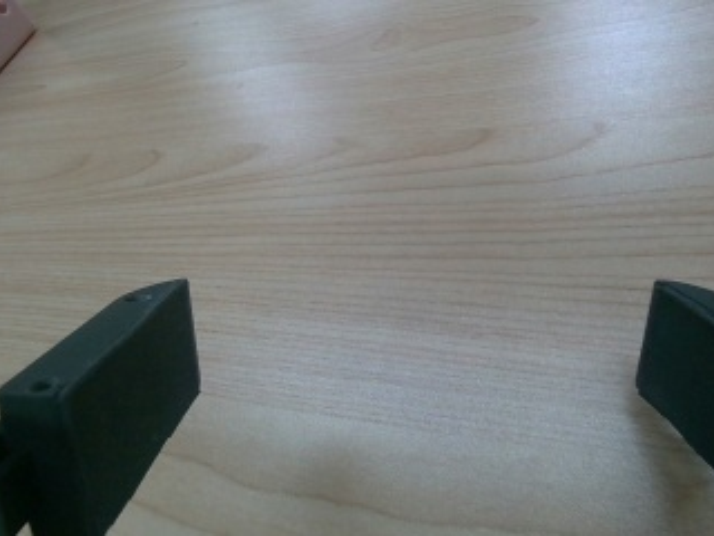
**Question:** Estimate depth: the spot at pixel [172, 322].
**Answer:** About 8.4 cm

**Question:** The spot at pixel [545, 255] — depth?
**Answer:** About 12.5 cm

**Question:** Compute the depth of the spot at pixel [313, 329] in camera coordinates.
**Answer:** About 13.6 cm

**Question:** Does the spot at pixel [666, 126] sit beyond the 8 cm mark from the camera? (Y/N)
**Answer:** Y

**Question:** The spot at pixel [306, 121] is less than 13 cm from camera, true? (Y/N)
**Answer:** N

